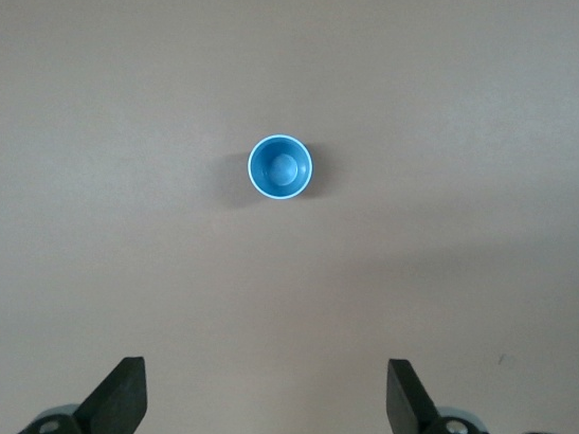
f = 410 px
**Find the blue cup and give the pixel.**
[279, 166]

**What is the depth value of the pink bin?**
no pink bin in view

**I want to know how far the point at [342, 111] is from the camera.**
59.4 cm

